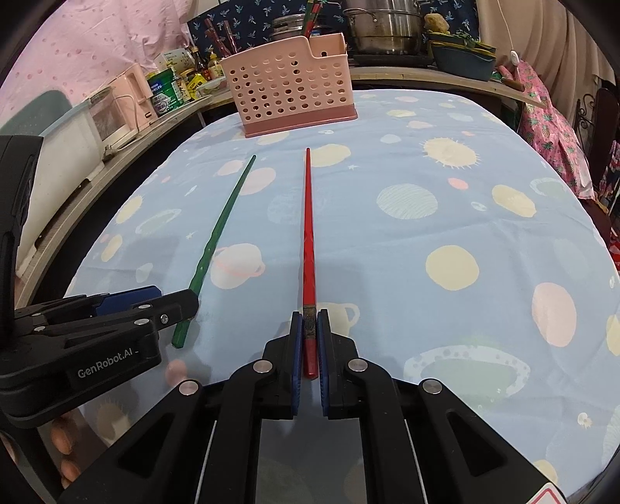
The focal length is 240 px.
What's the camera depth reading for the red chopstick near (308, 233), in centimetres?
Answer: 17.0 cm
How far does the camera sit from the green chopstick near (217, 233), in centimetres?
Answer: 19.6 cm
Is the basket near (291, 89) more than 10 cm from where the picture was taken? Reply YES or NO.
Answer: YES
